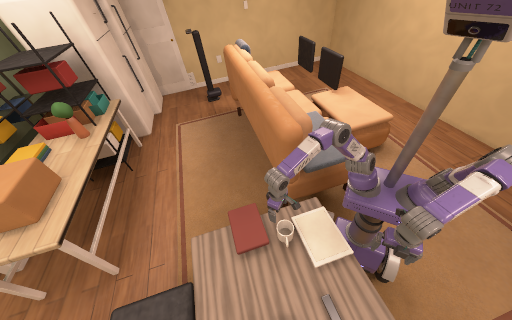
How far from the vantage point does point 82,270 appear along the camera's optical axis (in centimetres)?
181.2

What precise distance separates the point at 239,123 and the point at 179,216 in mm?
1733

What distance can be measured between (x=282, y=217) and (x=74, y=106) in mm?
2564

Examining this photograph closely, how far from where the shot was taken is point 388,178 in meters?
1.019

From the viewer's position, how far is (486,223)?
5.703 feet

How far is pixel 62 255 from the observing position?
193.4 centimetres

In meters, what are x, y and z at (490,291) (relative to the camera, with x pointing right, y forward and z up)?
(1.681, 1.408, -0.943)

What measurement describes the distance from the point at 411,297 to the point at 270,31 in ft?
15.162

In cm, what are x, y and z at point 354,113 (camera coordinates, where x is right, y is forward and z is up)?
(117.6, 234.6, 55.5)

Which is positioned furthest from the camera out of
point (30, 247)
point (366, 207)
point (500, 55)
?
point (500, 55)

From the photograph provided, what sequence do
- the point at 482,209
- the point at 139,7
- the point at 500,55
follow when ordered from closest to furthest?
the point at 482,209 → the point at 500,55 → the point at 139,7

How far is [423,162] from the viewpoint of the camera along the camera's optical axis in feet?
7.471

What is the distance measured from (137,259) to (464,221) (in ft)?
9.870

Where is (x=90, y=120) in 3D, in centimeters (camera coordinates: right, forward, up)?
(-177.6, 210.8, 42.4)

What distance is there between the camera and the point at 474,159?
226.3 centimetres

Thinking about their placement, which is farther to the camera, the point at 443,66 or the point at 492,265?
the point at 443,66

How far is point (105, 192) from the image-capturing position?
2464 millimetres

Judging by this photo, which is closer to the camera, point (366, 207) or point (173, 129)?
point (366, 207)

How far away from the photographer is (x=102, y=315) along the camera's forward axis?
1.550 metres

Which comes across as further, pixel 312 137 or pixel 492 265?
pixel 492 265

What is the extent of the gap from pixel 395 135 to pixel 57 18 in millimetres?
4197

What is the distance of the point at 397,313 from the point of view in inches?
54.07

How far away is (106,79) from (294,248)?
3.027m
